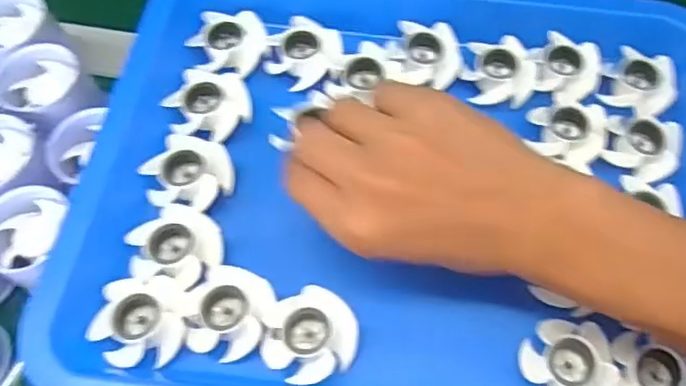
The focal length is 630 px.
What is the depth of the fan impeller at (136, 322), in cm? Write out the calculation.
Opposite edges: (85, 332), (185, 332)
Physical size ≈ 4.8 cm
Apparent size = 185 − 85 = 100 px
Depth = focal length × physical size / apparent size = 630 × 4.8 / 100 = 30.2 cm
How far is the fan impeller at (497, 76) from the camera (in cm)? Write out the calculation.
Opposite edges: (512, 36), (512, 108)
Physical size ≈ 4.3 cm
Apparent size = 108 − 36 = 72 px
Depth = focal length × physical size / apparent size = 630 × 4.3 / 72 = 37.6 cm
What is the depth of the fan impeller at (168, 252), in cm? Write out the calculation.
Opposite edges: (124, 241), (223, 241)
Physical size ≈ 5.0 cm
Apparent size = 223 − 124 = 99 px
Depth = focal length × physical size / apparent size = 630 × 5.0 / 99 = 31.8 cm
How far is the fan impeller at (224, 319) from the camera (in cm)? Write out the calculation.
Opposite edges: (255, 274), (220, 362)
Physical size ≈ 4.6 cm
Apparent size = √((255 − 220)² + (362 − 274)²) = 95 px
Depth = focal length × physical size / apparent size = 630 × 4.6 / 95 = 30.5 cm
